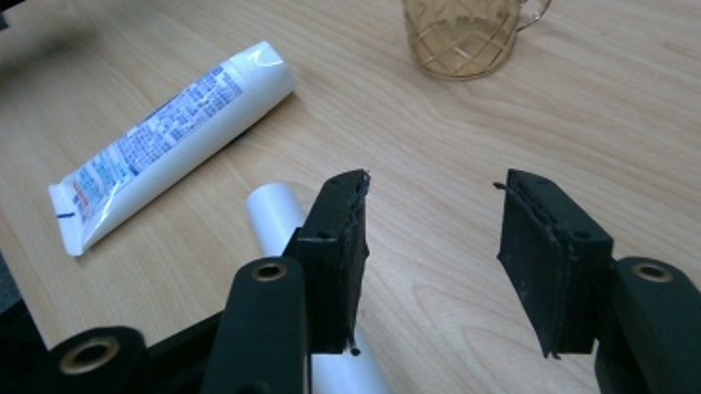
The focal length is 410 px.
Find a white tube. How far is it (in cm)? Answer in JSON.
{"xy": [222, 105], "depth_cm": 23.7}
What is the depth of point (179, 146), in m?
0.230
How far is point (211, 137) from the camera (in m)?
0.239
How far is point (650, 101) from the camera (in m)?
0.236
